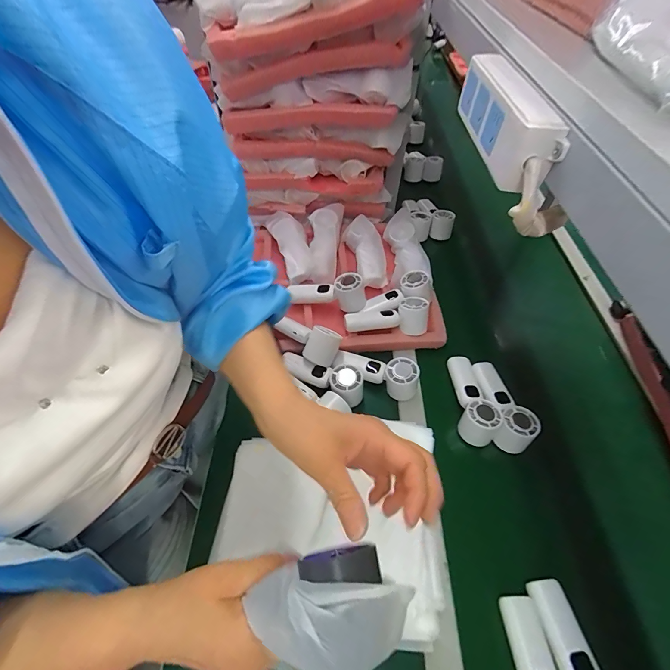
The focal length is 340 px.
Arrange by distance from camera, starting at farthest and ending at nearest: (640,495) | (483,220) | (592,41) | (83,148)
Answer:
(483,220) > (640,495) > (592,41) > (83,148)

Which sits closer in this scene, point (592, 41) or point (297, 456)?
point (297, 456)

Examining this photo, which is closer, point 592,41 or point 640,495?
point 592,41

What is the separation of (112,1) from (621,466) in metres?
0.800

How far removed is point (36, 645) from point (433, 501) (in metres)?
0.284

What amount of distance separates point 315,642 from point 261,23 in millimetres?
687

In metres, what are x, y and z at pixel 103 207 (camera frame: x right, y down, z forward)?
(-0.127, -0.070, 0.187)

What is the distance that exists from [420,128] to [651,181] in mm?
1123

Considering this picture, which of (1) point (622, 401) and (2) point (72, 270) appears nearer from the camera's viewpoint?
(2) point (72, 270)

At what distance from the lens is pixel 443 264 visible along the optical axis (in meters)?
0.870

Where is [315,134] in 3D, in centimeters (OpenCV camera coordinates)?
(-3.8, -39.4, 67.1)

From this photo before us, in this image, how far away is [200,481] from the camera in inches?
21.92

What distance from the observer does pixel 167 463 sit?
0.382m

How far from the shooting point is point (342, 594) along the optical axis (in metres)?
0.196

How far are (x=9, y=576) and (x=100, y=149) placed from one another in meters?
0.286

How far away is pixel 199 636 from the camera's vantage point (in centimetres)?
23.0

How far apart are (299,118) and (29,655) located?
2.514ft

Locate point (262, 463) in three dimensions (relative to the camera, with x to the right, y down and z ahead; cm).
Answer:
(-10.9, 19.2, 51.3)

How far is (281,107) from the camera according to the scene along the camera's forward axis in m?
0.642

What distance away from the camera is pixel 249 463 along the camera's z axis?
0.515m

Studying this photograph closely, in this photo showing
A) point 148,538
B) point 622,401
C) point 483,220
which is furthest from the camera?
point 483,220

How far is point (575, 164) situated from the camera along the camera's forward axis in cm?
23.5

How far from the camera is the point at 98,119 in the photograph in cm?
15.4
